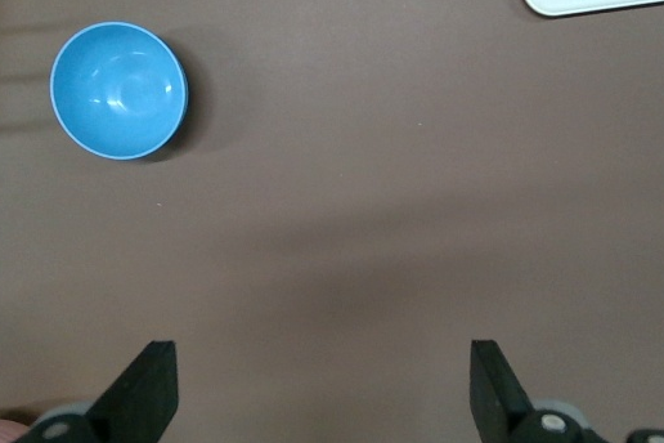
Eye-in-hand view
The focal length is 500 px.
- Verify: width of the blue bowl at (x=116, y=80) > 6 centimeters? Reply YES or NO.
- YES
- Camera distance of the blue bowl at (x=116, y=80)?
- 52.2 centimeters
